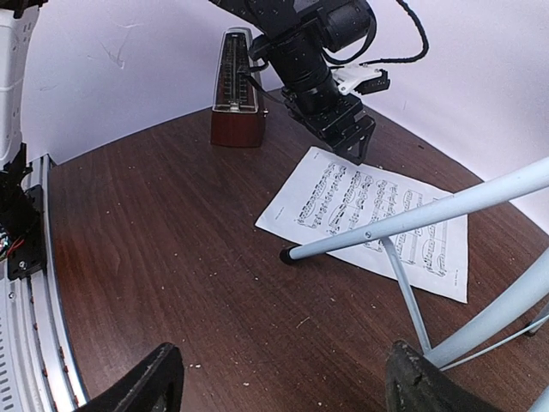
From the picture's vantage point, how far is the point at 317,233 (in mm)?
376

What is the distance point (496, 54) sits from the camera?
378mm

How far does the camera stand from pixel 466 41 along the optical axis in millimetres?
416

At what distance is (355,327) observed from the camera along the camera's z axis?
0.937 ft

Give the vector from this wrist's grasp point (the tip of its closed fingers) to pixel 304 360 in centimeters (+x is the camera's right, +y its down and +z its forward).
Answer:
(2.4, 10.0, 16.7)

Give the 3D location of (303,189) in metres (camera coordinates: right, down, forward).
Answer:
(0.037, -0.022, 0.435)

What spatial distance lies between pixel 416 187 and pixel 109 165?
0.540 m

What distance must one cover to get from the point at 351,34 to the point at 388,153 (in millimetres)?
294

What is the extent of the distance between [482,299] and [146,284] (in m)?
0.424

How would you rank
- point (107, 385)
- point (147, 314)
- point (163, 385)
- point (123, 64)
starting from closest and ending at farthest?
point (163, 385) < point (107, 385) < point (147, 314) < point (123, 64)

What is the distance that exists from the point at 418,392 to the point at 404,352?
0.051 ft

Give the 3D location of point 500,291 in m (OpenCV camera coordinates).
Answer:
(0.308, 0.121, 0.310)

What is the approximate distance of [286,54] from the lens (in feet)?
0.893

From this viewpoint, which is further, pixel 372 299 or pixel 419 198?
pixel 419 198

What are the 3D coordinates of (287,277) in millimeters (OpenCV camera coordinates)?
(10, 84, 328)

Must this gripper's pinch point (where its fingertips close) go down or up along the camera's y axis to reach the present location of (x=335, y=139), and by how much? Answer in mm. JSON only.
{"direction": "up", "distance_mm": 132}

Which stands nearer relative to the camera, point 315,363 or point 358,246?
point 315,363

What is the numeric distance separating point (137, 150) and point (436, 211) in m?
0.506

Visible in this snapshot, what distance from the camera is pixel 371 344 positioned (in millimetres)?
271

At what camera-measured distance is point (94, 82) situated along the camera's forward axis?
18.59 inches

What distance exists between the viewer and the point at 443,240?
14.63 inches

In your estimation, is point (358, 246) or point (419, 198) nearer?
point (358, 246)

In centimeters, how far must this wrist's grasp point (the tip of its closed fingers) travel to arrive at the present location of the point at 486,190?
12.2

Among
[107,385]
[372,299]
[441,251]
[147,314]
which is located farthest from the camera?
[441,251]

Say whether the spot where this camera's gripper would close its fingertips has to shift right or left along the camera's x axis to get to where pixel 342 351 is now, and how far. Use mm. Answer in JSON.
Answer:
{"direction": "right", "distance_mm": 63}

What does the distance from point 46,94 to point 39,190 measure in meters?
0.196

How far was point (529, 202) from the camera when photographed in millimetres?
431
